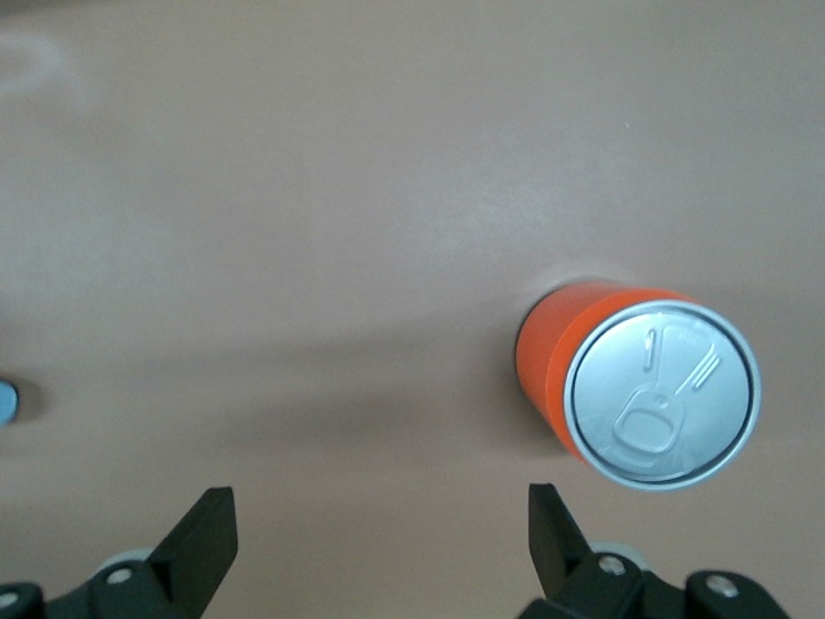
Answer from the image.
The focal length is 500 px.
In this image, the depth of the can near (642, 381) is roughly 420 mm.
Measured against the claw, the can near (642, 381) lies right.
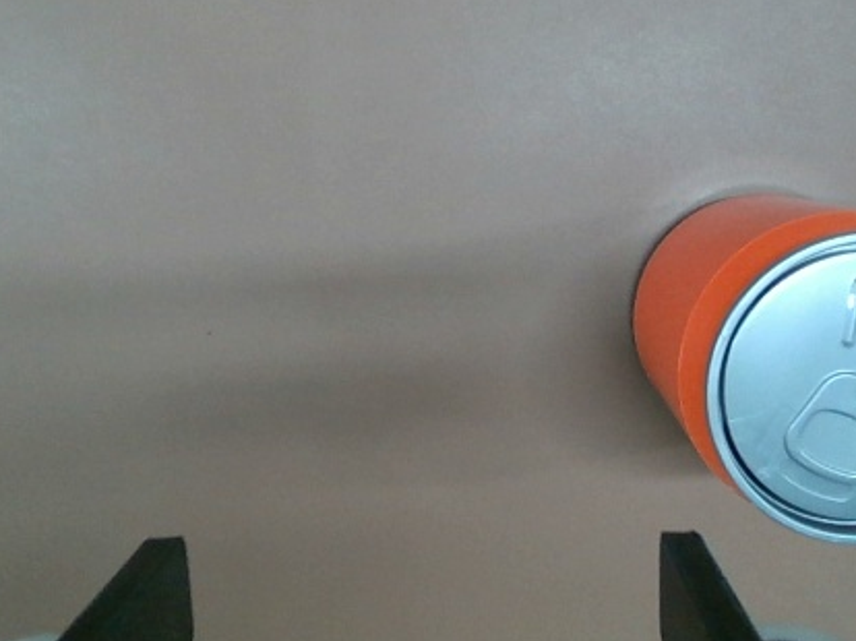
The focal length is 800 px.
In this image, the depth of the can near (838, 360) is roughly 407 mm.
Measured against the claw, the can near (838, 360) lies right.
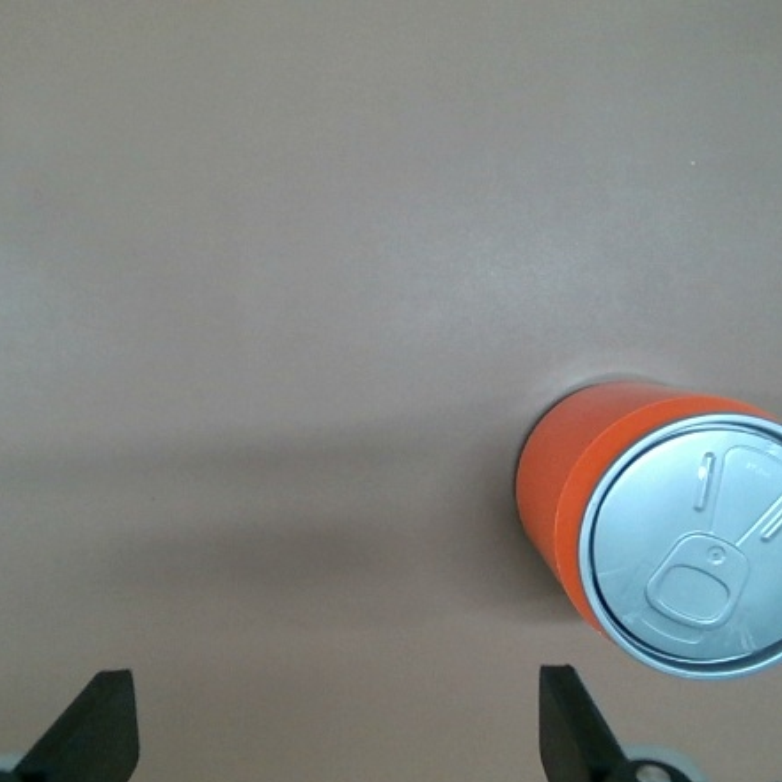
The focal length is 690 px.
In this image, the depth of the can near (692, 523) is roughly 410 mm.
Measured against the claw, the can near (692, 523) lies right.
